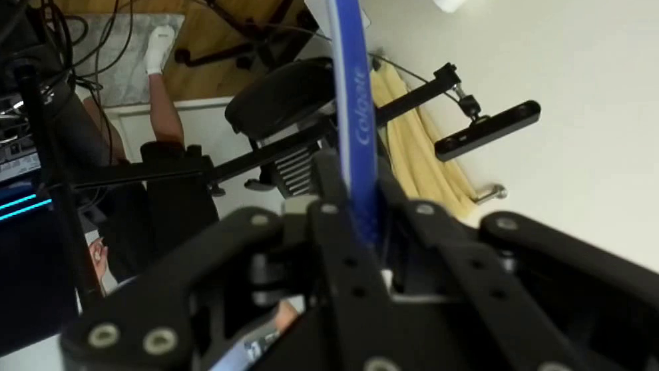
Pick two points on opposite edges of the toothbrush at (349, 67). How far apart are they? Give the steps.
True span ≈ 1.0 cm
Edge pixels: (334, 69), (367, 66)
Span in pixels = √((367 - 334)² + (69 - 66)²) = 33 px
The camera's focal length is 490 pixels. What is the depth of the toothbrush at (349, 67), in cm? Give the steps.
Distance from the camera = focal length · true span / span in pixels = 490 · 1.0 / 33 = 14.8 cm
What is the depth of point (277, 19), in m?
2.111
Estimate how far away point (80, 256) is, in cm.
64.2
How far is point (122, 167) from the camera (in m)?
0.710
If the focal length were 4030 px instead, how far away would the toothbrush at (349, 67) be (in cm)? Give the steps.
Distance from the camera = focal length · true span / span in pixels = 4030 · 1.0 / 33 = 122.1 cm
